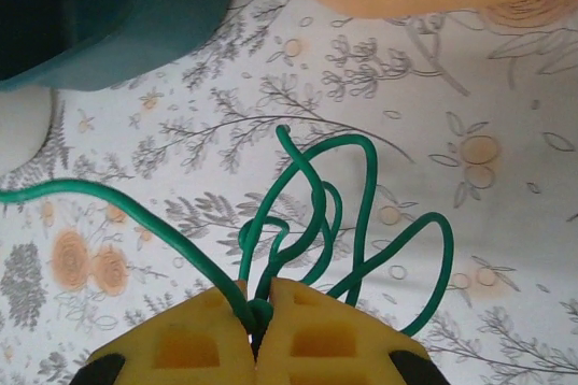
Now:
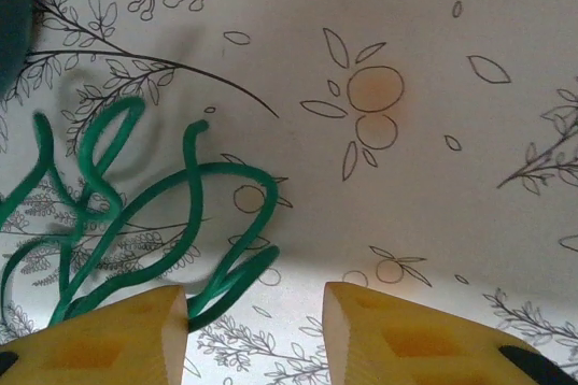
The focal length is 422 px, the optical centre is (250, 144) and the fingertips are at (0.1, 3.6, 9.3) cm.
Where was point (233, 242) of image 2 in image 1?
[375, 245]
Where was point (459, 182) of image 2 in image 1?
[538, 215]
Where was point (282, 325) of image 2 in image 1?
[404, 311]
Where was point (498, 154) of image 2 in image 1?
[567, 197]
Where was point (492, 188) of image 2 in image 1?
[563, 221]
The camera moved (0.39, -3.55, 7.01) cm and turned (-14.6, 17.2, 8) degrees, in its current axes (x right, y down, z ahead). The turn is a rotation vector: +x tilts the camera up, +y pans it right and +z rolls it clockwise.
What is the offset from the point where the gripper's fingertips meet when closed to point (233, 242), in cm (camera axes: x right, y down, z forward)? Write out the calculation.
Match in image 1: (375, 245)
Lens distortion: small
Corrected for the turn = (375, 245) rotated by (14.6, -17.2, -8) degrees = (248, 125)
Disparity in y = 125 - 242 = -117 px
Pixels from centre = 125 - 144 = -19 px
Depth = (focal length * move down - pixels from centre * move ahead) / disparity = (422 * (-3.55) - (-19) * 7.01) / (-117) = (-1498.1 - (-133.19)) / (-117) = -1364.91 / (-117) = 11.7 cm
Right of the camera = (x - centre x) * depth / focal length = (233 - 250) * 11.7 / 422 = -0.5 cm
Down from the camera = (y - centre y) * depth / focal length = (242 - 144) * 11.7 / 422 = 2.7 cm
Offset = (right, down, depth) - fingertips = (-0.5, 2.7, 11.7) - (0.1, 3.6, 9.3) = (-0.6, -0.9, 2.4) cm
Between the fingers? no
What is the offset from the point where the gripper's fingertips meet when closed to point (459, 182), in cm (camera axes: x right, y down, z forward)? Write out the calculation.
Match in image 1: (538, 215)
Lens distortion: small
Corrected for the turn = (538, 215) rotated by (14.6, -17.2, -8) degrees = (379, 77)
Disparity in y = 77 - 182 = -105 px
Pixels from centre = 77 - 144 = -67 px
Depth = (focal length * move down - pixels from centre * move ahead) / disparity = (422 * (-3.55) - (-67) * 7.01) / (-105) = (-1498.1 - (-469.67)) / (-105) = -1028.43 / (-105) = 9.8 cm
Right of the camera = (x - centre x) * depth / focal length = (459 - 250) * 9.8 / 422 = 4.9 cm
Down from the camera = (y - centre y) * depth / focal length = (182 - 144) * 9.8 / 422 = 0.9 cm
Offset = (right, down, depth) - fingertips = (4.9, 0.9, 9.8) - (0.1, 3.6, 9.3) = (4.8, -2.7, 0.5) cm
Between the fingers? no
